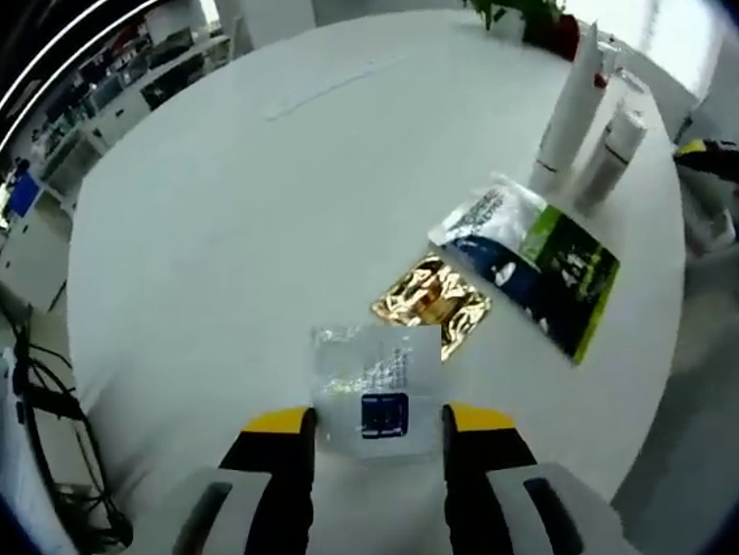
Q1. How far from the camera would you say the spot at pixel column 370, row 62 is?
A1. 16.8 inches

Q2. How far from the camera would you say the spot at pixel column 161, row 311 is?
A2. 8.4 inches

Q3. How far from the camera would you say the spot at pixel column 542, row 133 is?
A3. 11.3 inches

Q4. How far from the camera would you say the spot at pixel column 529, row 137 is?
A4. 11.1 inches

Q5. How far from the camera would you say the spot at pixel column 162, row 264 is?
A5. 9.4 inches

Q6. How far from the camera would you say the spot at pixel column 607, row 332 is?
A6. 6.5 inches

